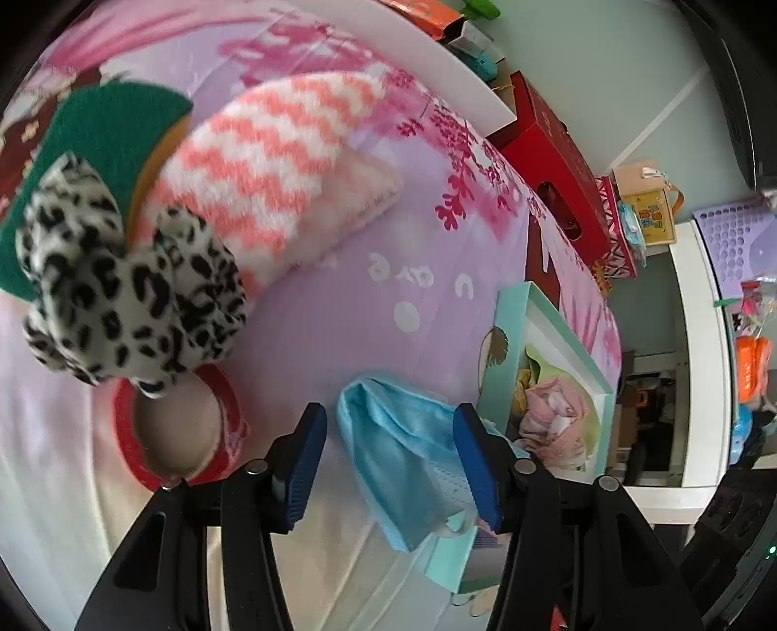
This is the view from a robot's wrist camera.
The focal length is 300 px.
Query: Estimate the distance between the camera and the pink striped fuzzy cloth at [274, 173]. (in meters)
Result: 0.093 metres.
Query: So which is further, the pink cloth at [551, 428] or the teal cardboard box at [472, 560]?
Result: The teal cardboard box.
